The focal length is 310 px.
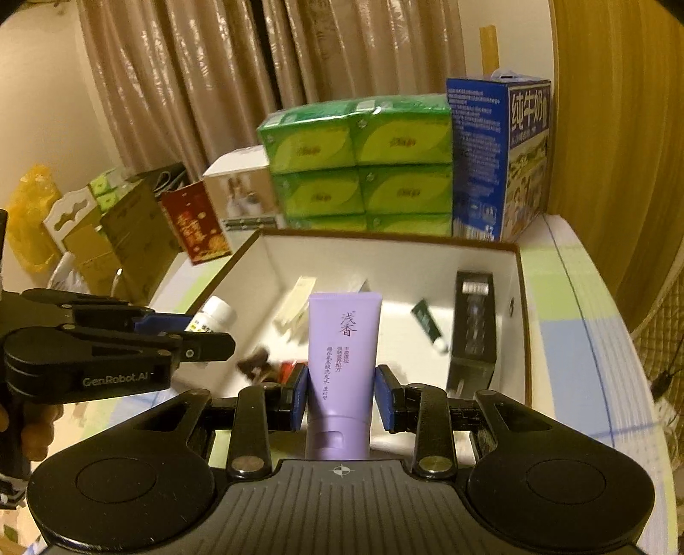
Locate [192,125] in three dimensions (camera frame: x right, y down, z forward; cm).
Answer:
(-72.8, -83.5, 128.7)

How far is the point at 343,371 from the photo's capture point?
5.33 inches

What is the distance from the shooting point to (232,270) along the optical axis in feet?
1.292

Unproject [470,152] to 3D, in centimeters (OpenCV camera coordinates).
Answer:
(18.1, -20.0, 38.8)

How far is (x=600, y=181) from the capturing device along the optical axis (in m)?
0.462

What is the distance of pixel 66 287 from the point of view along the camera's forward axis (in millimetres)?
825

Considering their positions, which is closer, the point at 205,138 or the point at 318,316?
the point at 318,316

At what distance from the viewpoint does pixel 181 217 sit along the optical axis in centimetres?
53.0

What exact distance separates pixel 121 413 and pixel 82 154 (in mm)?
1749

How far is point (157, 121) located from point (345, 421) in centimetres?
181.6

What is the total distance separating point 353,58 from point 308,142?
99.1 cm

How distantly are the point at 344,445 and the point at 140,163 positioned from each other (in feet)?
6.626

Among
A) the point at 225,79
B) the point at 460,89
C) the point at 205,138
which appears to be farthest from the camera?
the point at 205,138

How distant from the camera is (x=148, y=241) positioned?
1150mm

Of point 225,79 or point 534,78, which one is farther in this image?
point 225,79

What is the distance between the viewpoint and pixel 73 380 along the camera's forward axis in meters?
0.091

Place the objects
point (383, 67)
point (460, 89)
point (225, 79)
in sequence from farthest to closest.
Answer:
point (225, 79) → point (383, 67) → point (460, 89)

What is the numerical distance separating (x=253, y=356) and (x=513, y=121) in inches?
17.41

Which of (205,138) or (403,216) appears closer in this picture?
(403,216)

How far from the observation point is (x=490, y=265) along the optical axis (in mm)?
342

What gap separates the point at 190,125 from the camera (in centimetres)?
127.3

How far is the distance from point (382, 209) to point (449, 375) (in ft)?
0.908

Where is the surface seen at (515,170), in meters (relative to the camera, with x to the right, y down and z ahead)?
(0.252, -0.180, 0.387)
